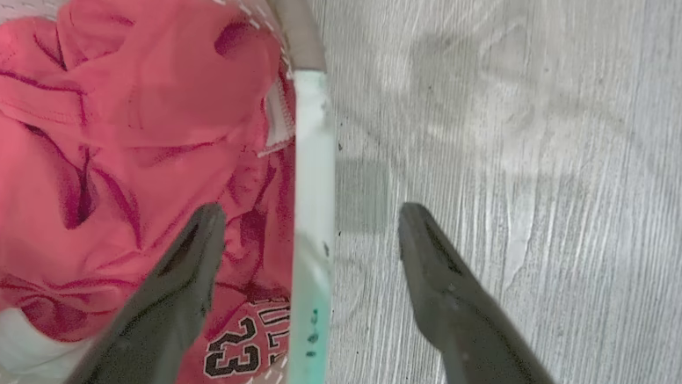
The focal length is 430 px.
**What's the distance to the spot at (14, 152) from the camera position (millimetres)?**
214 millimetres.

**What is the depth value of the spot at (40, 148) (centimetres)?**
21.5 centimetres.

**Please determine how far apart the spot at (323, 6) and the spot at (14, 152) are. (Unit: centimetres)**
20.1 centimetres.

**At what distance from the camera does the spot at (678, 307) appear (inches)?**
10.9 inches.

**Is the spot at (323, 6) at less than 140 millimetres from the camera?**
No.

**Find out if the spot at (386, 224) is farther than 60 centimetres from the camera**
No.

